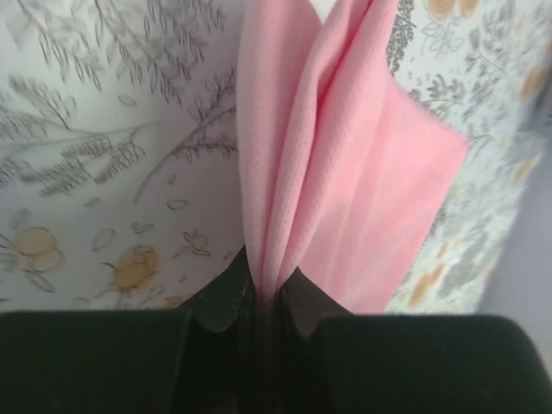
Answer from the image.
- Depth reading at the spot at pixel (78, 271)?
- Around 12.4cm.
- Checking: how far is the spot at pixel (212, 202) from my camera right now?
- Around 15.4cm.
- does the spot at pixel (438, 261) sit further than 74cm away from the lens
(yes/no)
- No.
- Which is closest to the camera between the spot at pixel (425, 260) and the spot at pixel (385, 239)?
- The spot at pixel (385, 239).
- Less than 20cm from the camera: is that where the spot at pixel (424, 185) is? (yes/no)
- No.
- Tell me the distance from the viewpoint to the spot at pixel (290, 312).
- Around 7.8cm.
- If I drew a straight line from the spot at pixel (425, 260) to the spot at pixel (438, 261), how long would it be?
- Around 4.7cm.
